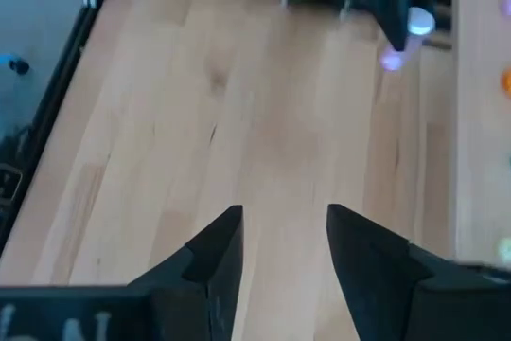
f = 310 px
Give the lateral move that would center the gripper on the tiny pink white-capped medicine bottle at (420,26).
=> 14.3 centimeters to the right.
Question for the scene: gripper goes 50 centimeters ahead in its facing direction — is the tiny pink white-capped medicine bottle at (420,26) still beyond it? (yes/no)
=> No.
Up or down in my own frame, to aim at the tiny pink white-capped medicine bottle at (420,26)?
=> Up.
